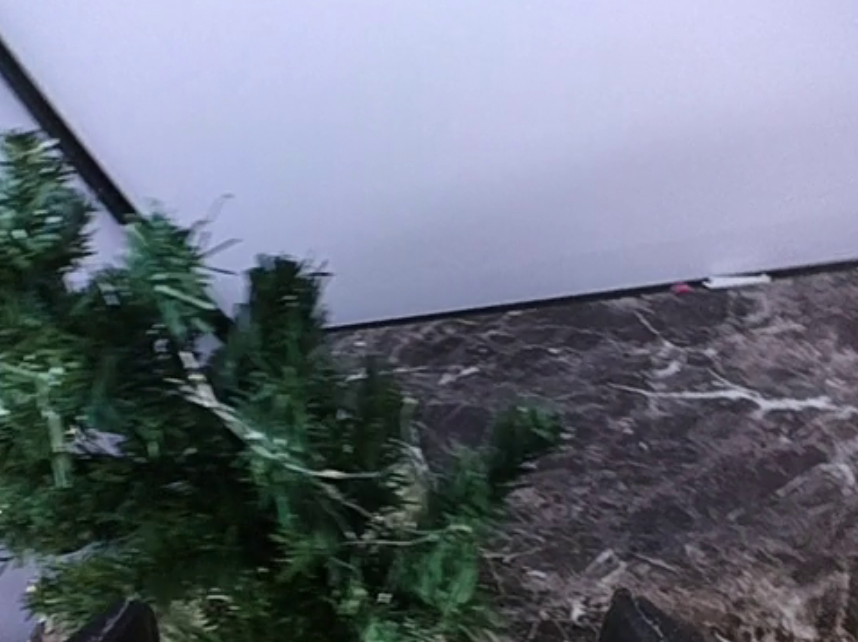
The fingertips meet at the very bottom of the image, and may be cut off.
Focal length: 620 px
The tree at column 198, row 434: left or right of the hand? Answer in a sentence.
Relative to my fingers, the tree at column 198, row 434 is on my left.
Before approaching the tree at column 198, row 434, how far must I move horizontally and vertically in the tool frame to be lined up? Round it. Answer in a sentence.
The sideways and vertical offset from the gripper's axis to the tree at column 198, row 434 is 6 centimetres left and 4 centimetres down.
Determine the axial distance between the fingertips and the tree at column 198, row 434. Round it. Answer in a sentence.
Along the tool axis, the tree at column 198, row 434 sits beyond the tool tip by 11 centimetres.
